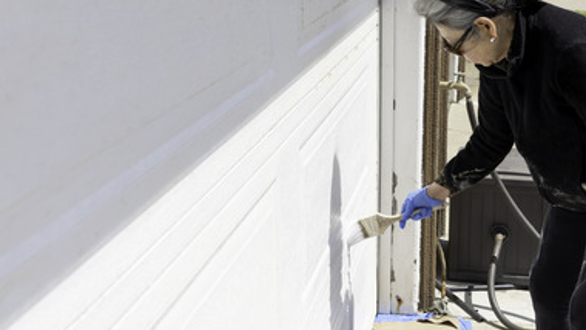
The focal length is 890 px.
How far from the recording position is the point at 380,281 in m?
4.40

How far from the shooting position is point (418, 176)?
13.7 feet

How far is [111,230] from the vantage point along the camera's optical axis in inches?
48.6

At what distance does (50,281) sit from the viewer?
41.9 inches

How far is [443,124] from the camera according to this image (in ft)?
15.6

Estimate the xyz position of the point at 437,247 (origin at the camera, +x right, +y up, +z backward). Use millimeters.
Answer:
(714, -409, -4406)

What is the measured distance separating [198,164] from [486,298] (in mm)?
3436

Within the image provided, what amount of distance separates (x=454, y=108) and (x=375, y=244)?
18.4ft

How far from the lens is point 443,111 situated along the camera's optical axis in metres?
4.70

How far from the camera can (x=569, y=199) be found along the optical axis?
303cm

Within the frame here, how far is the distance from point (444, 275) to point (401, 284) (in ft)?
0.83

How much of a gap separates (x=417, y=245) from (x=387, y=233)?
0.50 ft

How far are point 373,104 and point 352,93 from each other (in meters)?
0.61

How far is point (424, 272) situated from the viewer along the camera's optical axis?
442 cm

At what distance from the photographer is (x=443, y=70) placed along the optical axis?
452 centimetres

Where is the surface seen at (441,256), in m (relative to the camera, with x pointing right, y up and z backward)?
(0.75, -0.46, -4.46)

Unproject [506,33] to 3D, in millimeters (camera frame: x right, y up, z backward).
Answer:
(681, 420, -2834)

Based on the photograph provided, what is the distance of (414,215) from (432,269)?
965mm
